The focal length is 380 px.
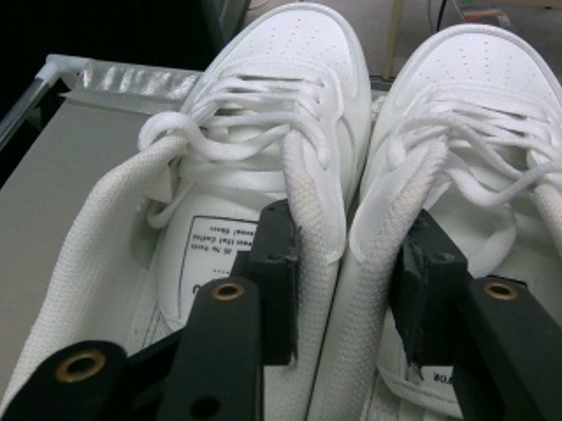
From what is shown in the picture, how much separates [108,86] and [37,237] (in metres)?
0.119

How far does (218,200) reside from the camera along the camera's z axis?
0.424ft

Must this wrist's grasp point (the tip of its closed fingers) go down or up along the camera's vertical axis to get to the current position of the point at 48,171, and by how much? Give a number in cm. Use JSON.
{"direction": "up", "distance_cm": 3.2}

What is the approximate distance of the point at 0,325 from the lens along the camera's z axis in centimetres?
20.2

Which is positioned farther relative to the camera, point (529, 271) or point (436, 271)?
point (529, 271)

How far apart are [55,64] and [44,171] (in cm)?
10.0

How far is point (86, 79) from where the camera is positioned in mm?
289

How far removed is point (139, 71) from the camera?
288 millimetres

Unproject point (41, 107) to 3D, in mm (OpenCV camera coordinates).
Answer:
(-174, -75, 291)

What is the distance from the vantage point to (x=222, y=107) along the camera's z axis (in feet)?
0.485

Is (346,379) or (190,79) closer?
(346,379)

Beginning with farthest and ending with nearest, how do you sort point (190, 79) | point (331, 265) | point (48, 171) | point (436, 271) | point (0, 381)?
point (190, 79)
point (48, 171)
point (0, 381)
point (331, 265)
point (436, 271)

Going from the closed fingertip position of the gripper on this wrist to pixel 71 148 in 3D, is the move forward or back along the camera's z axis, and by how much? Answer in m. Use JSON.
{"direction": "forward", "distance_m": 0.150}

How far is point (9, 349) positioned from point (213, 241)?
0.142 metres

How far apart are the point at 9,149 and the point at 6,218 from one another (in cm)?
6.6

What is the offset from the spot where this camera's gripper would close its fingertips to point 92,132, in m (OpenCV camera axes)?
(-0.144, -0.059, 0.156)

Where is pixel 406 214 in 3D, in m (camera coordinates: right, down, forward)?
(0.029, 0.001, 0.086)

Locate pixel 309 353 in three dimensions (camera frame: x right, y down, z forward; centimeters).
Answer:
(0.7, 3.3, 8.9)

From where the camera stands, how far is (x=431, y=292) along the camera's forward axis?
0.071 meters

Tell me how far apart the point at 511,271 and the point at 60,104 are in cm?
30.6

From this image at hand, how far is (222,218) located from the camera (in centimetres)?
12.8

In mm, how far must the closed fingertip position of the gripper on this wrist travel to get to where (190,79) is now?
212

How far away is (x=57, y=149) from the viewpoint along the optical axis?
0.859ft

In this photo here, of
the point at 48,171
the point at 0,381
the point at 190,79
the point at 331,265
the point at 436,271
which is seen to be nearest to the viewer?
the point at 436,271

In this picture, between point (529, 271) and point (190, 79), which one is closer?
point (529, 271)

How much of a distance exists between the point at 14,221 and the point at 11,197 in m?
0.019

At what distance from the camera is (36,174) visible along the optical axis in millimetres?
253
